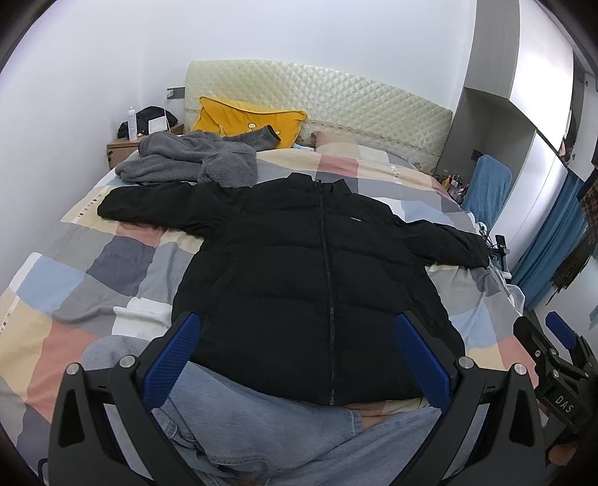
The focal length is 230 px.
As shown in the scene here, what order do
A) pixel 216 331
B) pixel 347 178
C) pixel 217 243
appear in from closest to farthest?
pixel 216 331 < pixel 217 243 < pixel 347 178

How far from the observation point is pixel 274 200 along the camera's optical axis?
25.18 inches

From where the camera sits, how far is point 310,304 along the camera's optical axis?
35.4cm

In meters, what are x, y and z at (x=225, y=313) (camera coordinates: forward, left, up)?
(0.336, 0.108, -0.103)

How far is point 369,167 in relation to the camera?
99.6cm

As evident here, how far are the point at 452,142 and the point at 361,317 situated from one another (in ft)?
4.99

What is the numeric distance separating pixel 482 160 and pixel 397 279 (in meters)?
1.04

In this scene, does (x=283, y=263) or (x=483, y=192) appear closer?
(x=283, y=263)

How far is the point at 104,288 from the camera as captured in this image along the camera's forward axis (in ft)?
1.23

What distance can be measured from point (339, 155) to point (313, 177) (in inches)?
10.02

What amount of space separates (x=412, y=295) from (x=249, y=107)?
123.9cm

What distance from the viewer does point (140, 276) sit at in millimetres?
422

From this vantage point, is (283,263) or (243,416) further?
(283,263)

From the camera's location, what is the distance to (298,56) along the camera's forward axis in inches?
40.36

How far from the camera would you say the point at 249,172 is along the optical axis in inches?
31.57

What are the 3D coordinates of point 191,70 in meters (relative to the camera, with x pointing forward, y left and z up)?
(1.023, 0.648, 1.104)

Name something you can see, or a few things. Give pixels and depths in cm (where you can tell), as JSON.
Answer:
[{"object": "checked bedspread", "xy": [93, 269]}, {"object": "nightstand", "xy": [123, 146], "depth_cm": 102.8}, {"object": "grey fleece garment", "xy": [191, 161], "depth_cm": 78.5}, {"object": "yellow pillow", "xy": [247, 120], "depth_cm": 112.5}, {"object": "black puffer jacket", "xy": [299, 262], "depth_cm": 45.2}]

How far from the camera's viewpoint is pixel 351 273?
1.409 feet
